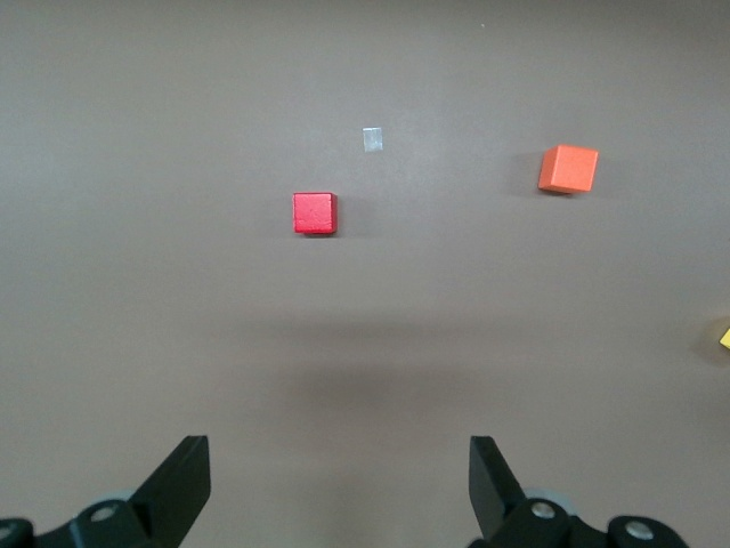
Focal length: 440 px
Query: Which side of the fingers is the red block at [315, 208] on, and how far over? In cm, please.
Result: left: 5.6 cm
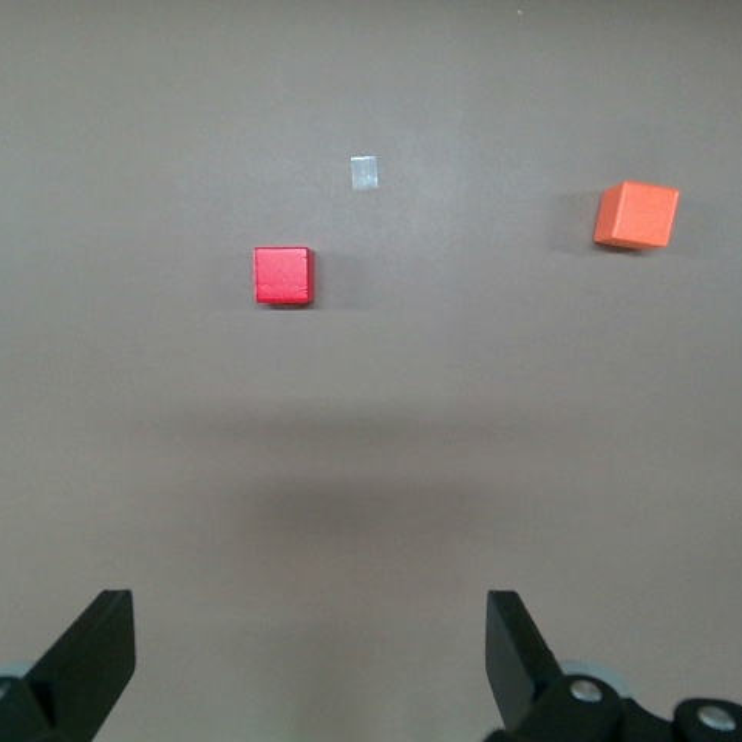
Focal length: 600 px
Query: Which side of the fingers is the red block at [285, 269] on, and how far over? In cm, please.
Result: left: 4.8 cm
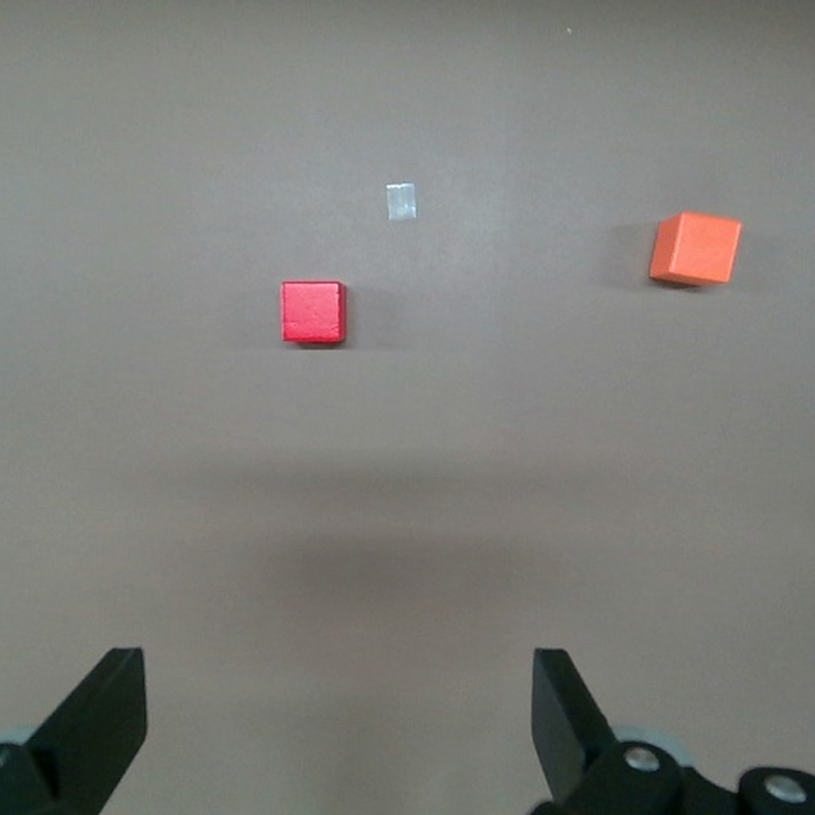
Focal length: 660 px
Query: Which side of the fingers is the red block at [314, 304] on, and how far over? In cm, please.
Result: left: 4.6 cm
